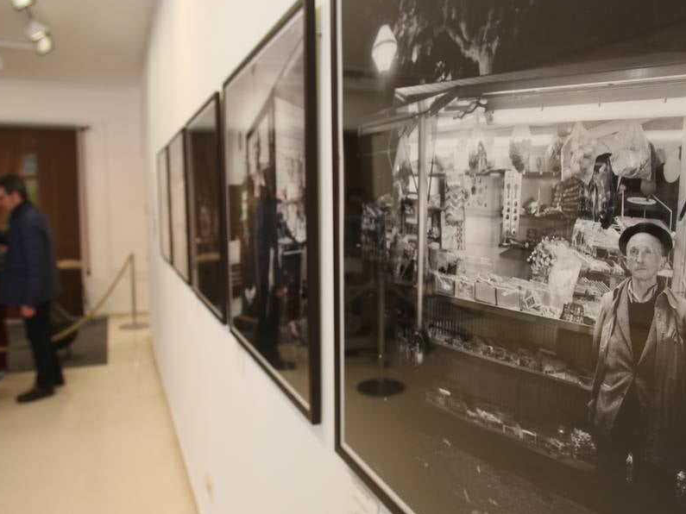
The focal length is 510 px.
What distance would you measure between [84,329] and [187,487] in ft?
16.5

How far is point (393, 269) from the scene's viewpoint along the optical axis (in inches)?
31.2

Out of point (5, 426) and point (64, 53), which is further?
point (64, 53)

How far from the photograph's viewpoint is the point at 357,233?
2.98 ft

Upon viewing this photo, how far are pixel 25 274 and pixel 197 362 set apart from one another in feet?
8.59

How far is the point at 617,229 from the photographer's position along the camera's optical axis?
16.5 inches

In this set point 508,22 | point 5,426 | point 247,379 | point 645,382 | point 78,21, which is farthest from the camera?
point 78,21

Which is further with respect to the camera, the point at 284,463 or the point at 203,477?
the point at 203,477

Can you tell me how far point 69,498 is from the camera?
323 centimetres

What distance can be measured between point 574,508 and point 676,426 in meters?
0.15

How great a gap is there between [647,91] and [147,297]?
8977mm

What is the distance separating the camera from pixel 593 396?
45 cm

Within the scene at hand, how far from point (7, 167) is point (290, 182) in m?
8.26

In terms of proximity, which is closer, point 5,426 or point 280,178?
point 280,178

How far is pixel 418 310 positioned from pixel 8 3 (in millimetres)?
5690

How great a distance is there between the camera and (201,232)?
2451mm

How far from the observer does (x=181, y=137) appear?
3051 millimetres

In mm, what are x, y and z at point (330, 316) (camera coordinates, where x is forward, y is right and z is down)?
(1097, -27, 130)

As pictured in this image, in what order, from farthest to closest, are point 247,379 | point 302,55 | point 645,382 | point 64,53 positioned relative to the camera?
point 64,53 → point 247,379 → point 302,55 → point 645,382

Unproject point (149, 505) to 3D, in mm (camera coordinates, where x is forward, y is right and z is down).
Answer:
(3164, -1220, 1572)

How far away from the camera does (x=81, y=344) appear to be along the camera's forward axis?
6.78 meters

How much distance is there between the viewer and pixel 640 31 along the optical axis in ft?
1.29

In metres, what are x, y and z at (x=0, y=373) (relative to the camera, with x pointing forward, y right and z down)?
(5.41, -3.68, 1.26)
